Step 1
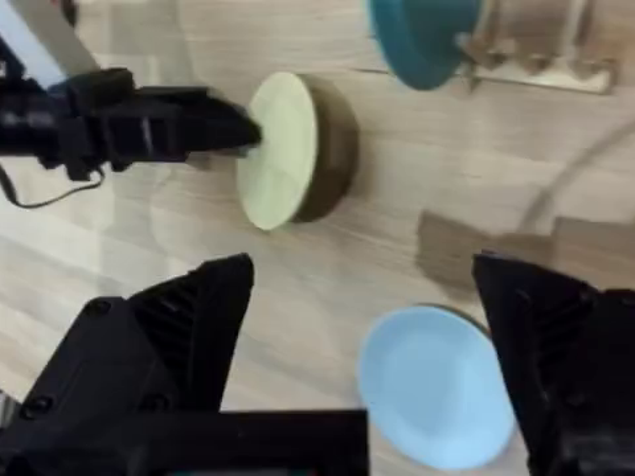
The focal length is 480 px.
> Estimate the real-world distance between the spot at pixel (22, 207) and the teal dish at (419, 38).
Around 54.8 cm
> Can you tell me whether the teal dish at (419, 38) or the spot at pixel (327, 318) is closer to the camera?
The teal dish at (419, 38)
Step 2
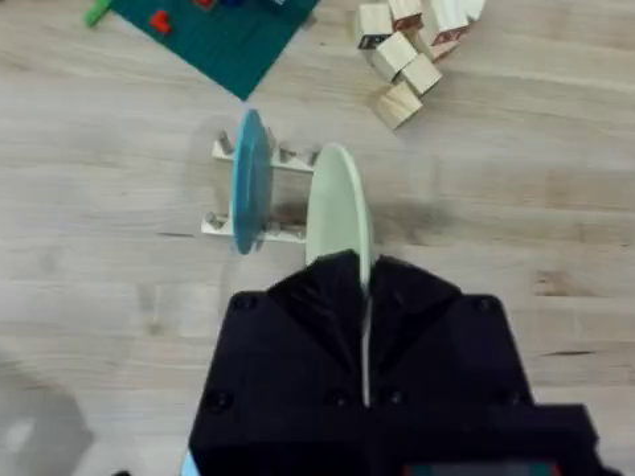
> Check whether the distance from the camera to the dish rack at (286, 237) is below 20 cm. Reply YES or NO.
NO
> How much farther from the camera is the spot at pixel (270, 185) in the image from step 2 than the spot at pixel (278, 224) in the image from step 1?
8.6 cm
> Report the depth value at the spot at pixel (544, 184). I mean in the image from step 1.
Around 27.8 cm
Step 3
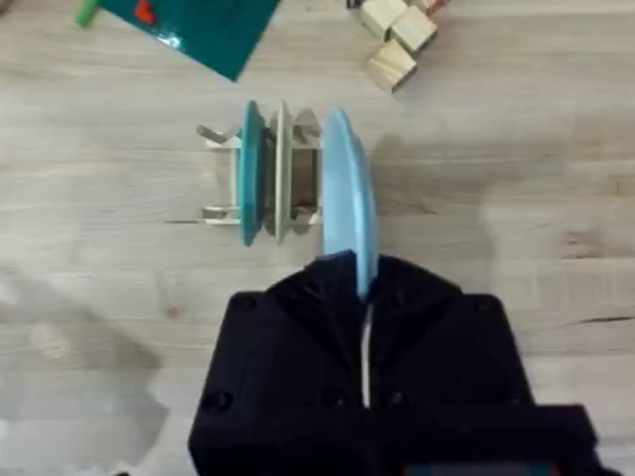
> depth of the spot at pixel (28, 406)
Around 48.2 cm
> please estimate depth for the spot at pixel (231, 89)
Around 45.5 cm
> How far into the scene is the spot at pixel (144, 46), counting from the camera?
Around 46.1 cm
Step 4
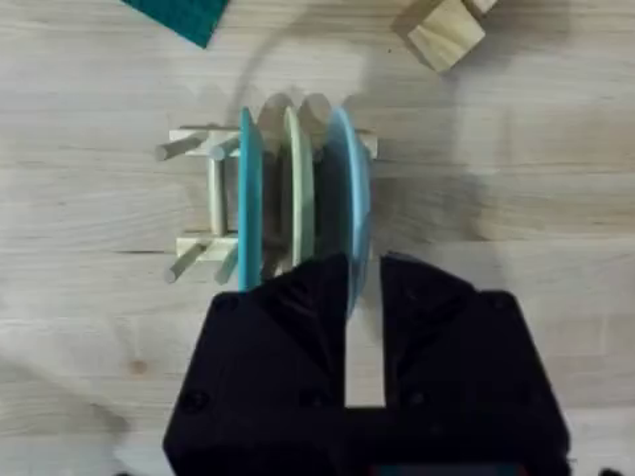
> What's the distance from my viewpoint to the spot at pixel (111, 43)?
Around 30.3 cm
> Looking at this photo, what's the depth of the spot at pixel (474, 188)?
Around 31.8 cm
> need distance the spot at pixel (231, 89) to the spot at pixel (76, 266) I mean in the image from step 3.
Around 21.9 cm
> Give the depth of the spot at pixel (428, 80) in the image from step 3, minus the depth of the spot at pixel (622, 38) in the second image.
-6.6 cm
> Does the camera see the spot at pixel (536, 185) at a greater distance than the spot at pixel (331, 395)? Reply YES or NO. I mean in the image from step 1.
NO
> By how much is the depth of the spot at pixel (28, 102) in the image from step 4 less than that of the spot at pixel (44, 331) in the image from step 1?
31.2 cm
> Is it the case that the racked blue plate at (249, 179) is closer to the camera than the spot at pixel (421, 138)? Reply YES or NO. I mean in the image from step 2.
YES
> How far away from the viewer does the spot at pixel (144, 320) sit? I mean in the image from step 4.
Around 34.8 cm
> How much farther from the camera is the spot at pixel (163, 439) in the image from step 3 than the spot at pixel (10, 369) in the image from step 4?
11.2 cm
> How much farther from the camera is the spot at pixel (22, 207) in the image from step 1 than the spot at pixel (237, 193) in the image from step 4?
28.1 cm
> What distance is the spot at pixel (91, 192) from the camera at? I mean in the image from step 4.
Around 32.6 cm
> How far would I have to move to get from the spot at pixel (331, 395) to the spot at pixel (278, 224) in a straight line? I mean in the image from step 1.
Around 14.6 cm
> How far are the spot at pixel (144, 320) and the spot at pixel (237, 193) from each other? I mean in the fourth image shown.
Around 11.3 cm
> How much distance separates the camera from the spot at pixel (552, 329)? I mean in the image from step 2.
Around 47.8 cm
